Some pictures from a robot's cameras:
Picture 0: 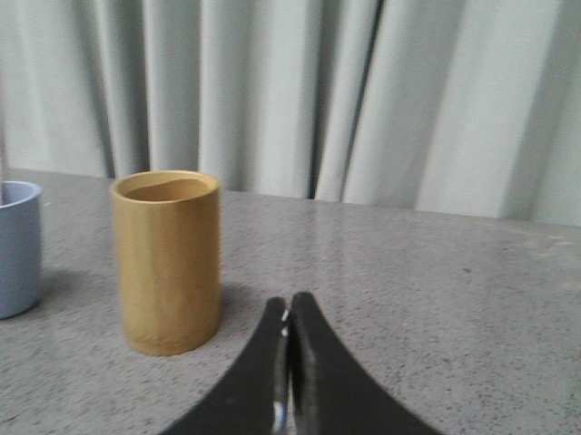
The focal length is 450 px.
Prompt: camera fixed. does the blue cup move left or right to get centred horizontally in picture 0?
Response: Right.

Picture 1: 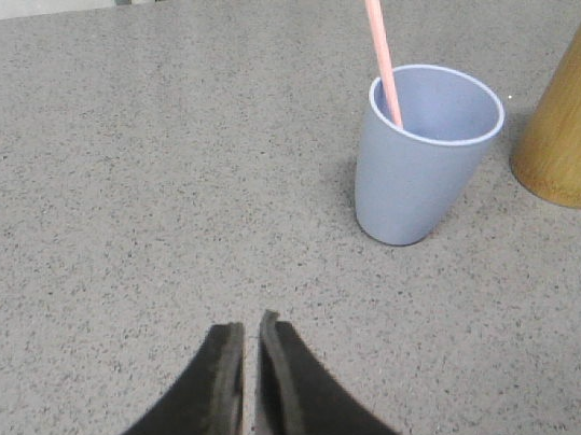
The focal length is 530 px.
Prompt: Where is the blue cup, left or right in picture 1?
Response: Right.

